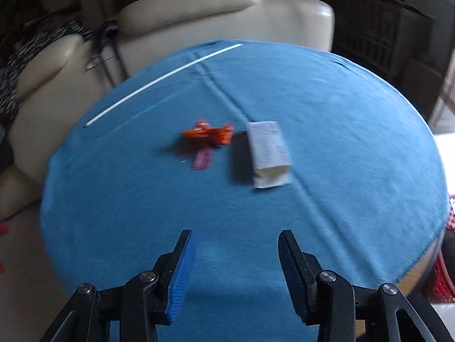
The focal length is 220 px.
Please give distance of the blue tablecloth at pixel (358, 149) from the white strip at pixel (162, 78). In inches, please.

20.7

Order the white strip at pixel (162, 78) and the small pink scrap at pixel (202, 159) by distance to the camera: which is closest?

small pink scrap

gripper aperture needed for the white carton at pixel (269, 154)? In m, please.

0.051

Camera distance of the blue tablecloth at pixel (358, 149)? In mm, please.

302

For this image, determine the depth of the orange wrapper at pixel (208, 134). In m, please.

0.322

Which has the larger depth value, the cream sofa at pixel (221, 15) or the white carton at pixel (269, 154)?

cream sofa

